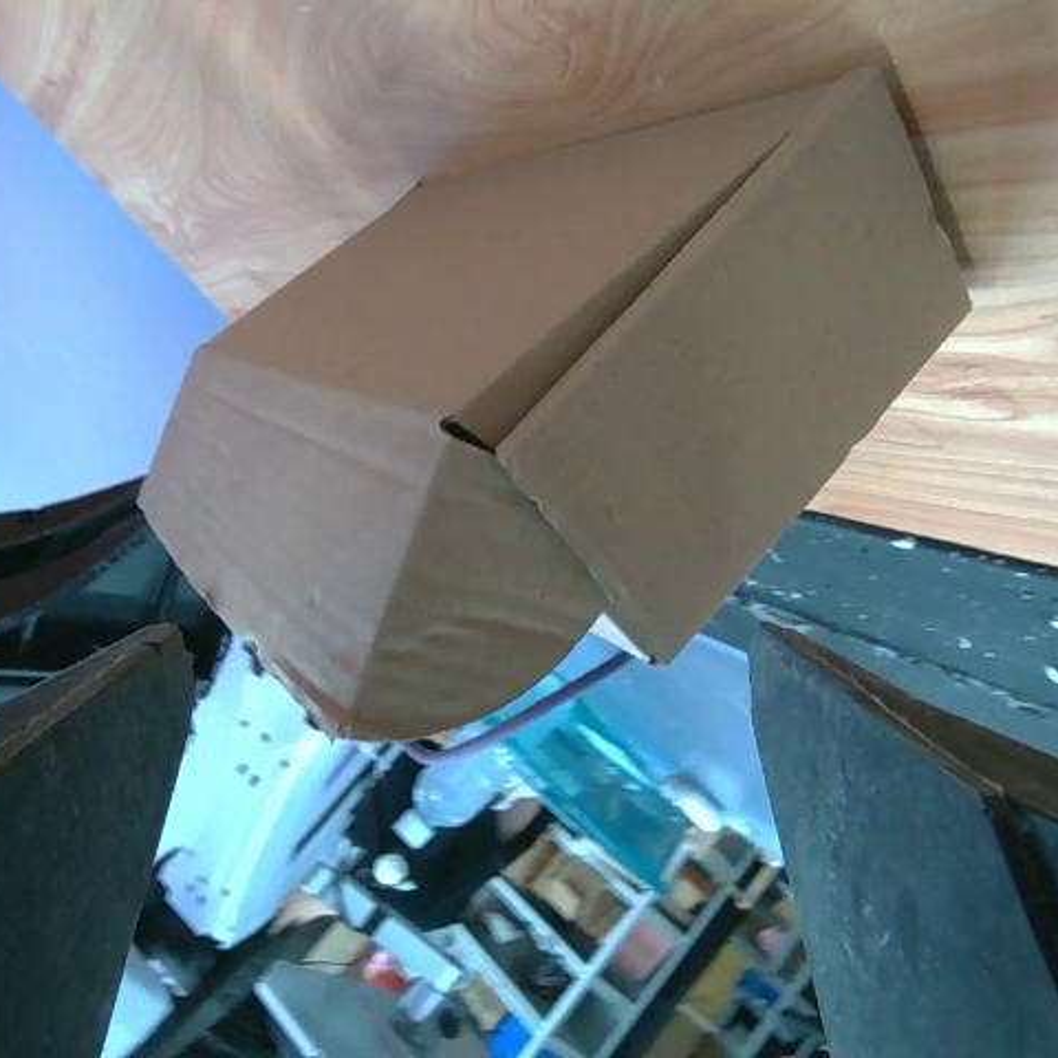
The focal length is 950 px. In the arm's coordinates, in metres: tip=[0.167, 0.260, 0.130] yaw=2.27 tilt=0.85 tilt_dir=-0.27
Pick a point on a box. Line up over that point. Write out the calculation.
Box: pixel (523, 419)
Going straight down, the gripper lands at: (880, 157)
Gap right in the picture ≈ -0.010 m
Gap up in the picture ≈ 0.020 m, after correcting for the viewing angle (in raw pixels, the point is below the landing spot)
Picture right, in the arm's axes = (cos(yaw), sin(yaw)) = (cos(2.27), sin(2.27)) = (-0.644, 0.765)
Picture up, in the arm's axes = (-sin(yaw), cos(yaw)) = (-0.765, -0.644)
Move = gap right × picture right + gap up × picture up = -0.010 × (-0.644, 0.765) + 0.020 × (-0.765, -0.644) = (-0.009, -0.021) m
Target = tip + move = (0.167, 0.260) + (-0.009, -0.021) = (0.158, 0.239) m
Length of the move = √((-0.009)² + (-0.021)²) = 0.023 m
Lined up before the move (within 0.02 m)? 0.023 ≥ 0.02, so no
